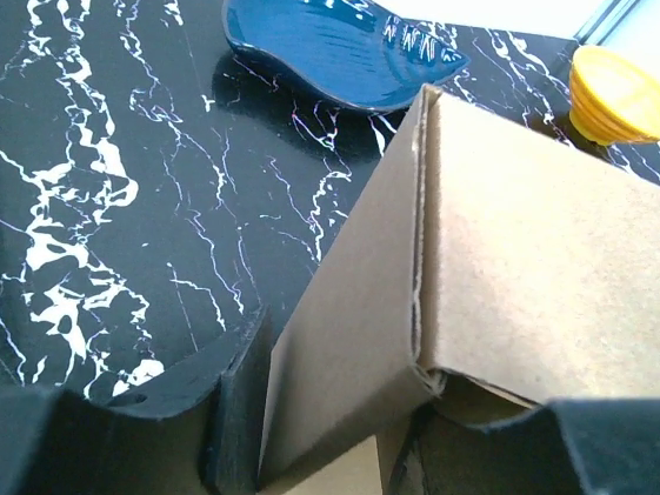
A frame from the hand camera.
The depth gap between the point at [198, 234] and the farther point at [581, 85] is 6.6 inches.
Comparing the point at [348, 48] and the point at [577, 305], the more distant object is the point at [348, 48].
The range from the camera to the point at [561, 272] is 2.9 inches.
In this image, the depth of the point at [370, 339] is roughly 2.9 inches.
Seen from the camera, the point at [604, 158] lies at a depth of 18.1 inches.
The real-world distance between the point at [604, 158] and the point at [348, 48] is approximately 10.9 inches.
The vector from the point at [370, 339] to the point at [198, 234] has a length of 8.2 inches.
